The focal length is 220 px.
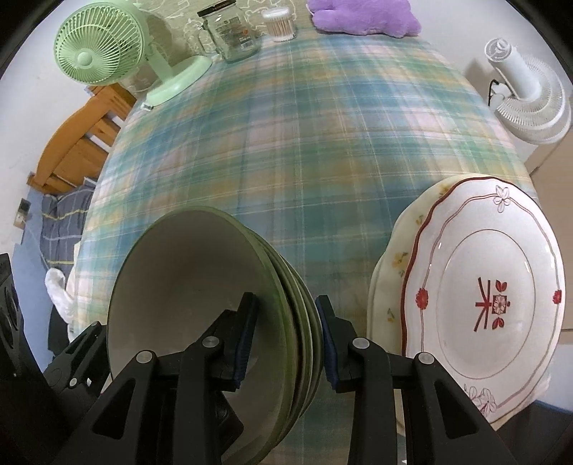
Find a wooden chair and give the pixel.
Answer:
(82, 142)

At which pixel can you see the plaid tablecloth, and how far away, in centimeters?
(304,142), 20.8 centimeters

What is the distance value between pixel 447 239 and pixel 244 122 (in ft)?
0.808

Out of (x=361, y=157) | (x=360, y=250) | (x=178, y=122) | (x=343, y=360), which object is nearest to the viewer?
(x=343, y=360)

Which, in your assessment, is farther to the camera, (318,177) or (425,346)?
(318,177)

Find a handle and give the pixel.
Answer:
[203,39]

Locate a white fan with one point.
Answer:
[526, 96]

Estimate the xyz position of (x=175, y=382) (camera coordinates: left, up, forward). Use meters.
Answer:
(0.041, -0.052, 0.063)

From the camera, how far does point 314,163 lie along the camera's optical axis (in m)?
0.198

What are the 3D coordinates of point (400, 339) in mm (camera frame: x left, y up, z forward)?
(-65, -53, 104)

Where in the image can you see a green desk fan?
(96, 49)

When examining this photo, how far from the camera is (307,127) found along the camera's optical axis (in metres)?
0.213

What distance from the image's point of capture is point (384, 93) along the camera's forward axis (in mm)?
205

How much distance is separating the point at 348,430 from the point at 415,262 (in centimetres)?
14.4

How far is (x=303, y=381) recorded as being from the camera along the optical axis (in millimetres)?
71

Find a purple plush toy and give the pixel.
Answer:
[361, 17]

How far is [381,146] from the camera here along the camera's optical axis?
0.186 metres

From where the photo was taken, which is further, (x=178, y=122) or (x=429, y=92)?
(x=178, y=122)

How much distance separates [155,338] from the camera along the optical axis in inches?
4.70

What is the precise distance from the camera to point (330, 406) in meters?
0.137

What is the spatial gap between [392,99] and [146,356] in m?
0.315

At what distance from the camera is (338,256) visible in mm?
169

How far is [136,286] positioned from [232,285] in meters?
0.063
